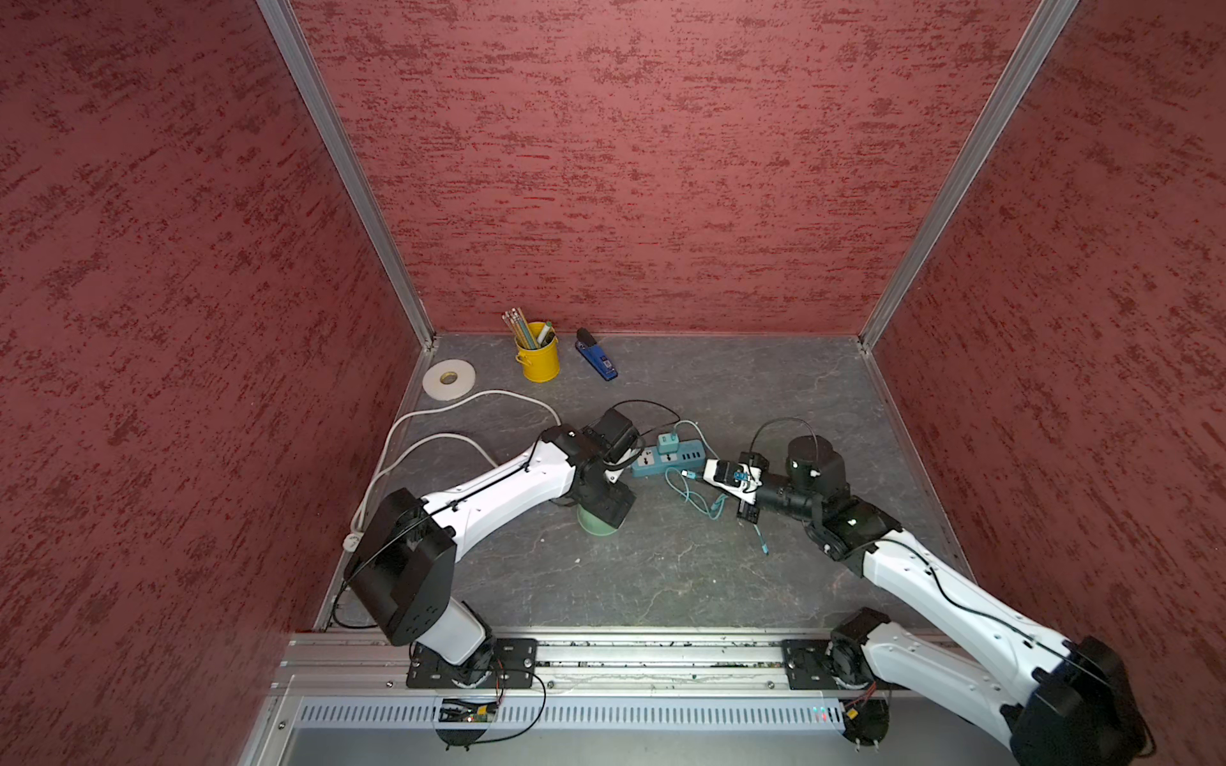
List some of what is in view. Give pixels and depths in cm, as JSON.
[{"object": "colored pencils bundle", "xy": [514, 317], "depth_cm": 102.3}, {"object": "yellow pencil cup", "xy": [540, 363], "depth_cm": 107.7}, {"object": "blue black stapler", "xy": [585, 343], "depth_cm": 117.6}, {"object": "white tape roll", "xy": [444, 379], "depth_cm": 113.1}, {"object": "aluminium base rail", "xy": [550, 699], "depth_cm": 73.2}]
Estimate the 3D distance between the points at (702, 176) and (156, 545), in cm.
100.0
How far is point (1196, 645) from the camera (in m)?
0.55
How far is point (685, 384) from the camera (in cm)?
113.1
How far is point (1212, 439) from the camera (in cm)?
53.3
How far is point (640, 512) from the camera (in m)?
0.93
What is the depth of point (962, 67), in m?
0.79
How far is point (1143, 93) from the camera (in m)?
0.61
